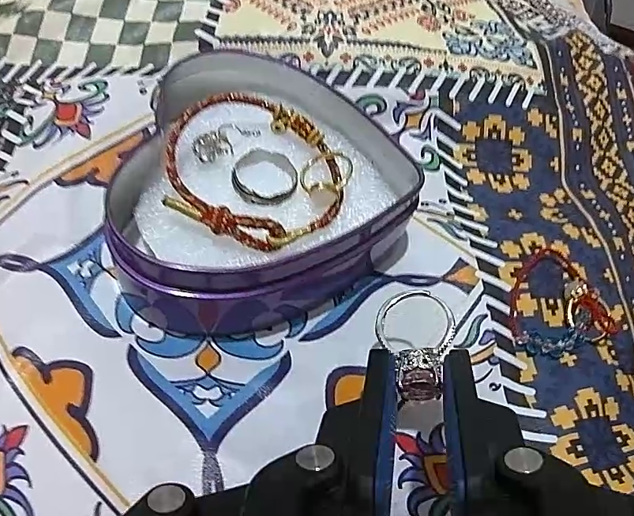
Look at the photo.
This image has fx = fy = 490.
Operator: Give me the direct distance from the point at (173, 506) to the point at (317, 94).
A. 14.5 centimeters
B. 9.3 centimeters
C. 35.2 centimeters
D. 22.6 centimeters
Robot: A
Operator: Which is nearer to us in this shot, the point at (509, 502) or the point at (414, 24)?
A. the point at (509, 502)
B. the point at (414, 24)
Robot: A
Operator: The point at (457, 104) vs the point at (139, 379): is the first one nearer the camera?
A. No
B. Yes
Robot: A
